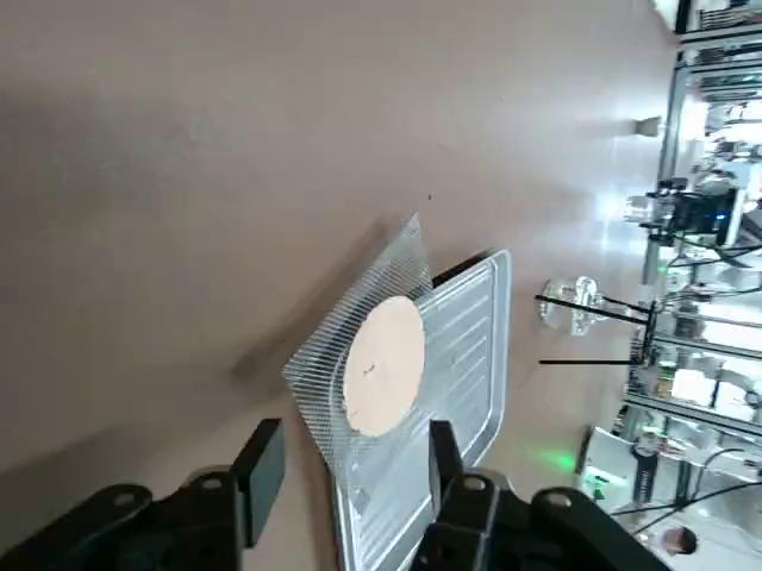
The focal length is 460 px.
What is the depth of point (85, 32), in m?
0.13
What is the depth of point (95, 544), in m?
0.09
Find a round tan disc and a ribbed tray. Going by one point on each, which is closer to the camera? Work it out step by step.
Round tan disc: at (387, 351), depth ≈ 27.5 cm
Ribbed tray: at (464, 314), depth ≈ 38.5 cm
Depths: 27.5 < 38.5
Answer: round tan disc
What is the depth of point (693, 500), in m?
0.95
